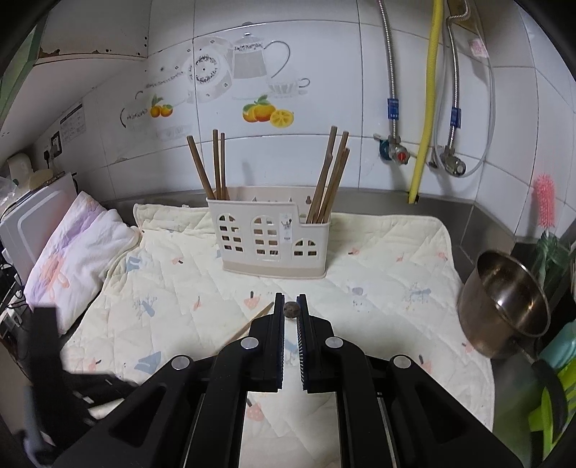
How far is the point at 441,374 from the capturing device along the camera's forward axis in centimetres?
20.3

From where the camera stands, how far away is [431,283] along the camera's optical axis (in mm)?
346

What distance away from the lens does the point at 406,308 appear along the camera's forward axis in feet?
1.007

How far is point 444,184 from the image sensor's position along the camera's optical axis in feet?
1.321

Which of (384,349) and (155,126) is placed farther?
(155,126)

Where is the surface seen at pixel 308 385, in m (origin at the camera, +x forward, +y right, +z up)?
(0.065, 0.007, -0.048)

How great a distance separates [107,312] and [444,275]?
0.662 metres

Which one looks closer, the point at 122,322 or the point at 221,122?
the point at 122,322

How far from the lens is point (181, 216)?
45.6cm

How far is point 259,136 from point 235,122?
0.191ft

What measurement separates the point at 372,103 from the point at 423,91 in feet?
0.391

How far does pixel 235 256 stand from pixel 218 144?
0.194 m

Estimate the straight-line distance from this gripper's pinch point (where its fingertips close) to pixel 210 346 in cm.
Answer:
20.8

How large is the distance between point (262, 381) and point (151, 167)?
55.9 centimetres

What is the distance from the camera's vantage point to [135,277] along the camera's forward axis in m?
0.385

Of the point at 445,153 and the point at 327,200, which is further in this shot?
the point at 445,153

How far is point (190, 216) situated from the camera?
0.456 metres

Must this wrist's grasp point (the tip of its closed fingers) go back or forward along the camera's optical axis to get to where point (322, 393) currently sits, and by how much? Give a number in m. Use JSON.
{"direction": "forward", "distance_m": 0.084}

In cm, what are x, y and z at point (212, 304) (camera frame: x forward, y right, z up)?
(33.8, -12.3, -9.7)

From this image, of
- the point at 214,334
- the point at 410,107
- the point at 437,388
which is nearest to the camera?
the point at 437,388

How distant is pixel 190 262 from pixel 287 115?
0.352 m

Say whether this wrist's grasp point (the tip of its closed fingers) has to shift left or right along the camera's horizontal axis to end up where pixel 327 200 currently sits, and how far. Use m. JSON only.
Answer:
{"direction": "right", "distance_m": 0.052}

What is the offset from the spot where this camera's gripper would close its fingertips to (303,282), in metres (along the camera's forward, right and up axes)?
(0.246, 0.027, -0.028)

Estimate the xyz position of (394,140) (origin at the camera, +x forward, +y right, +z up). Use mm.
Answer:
(340, 197, 190)

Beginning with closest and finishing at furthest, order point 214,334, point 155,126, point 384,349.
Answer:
point 384,349
point 214,334
point 155,126

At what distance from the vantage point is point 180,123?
15.30 inches

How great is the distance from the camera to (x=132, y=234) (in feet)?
1.499
